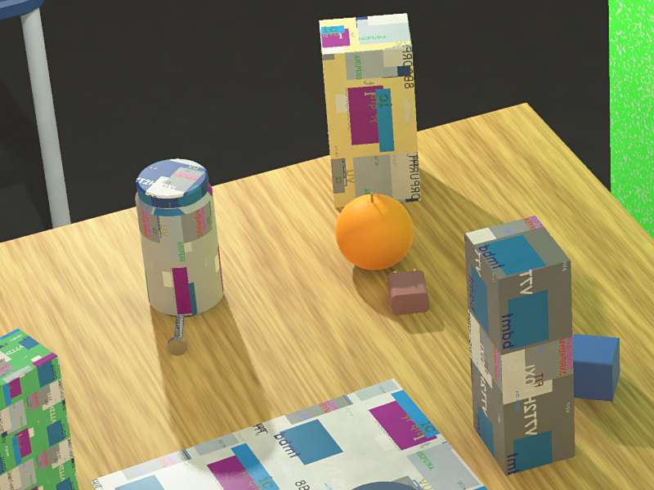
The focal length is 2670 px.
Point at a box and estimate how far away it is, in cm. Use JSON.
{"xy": [521, 344], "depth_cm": 223.7}
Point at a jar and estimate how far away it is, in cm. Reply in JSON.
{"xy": [179, 238], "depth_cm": 248.3}
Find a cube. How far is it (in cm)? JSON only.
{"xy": [595, 367], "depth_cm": 236.7}
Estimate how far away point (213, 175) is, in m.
4.251
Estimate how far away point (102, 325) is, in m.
2.538
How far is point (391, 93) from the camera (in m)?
2.608
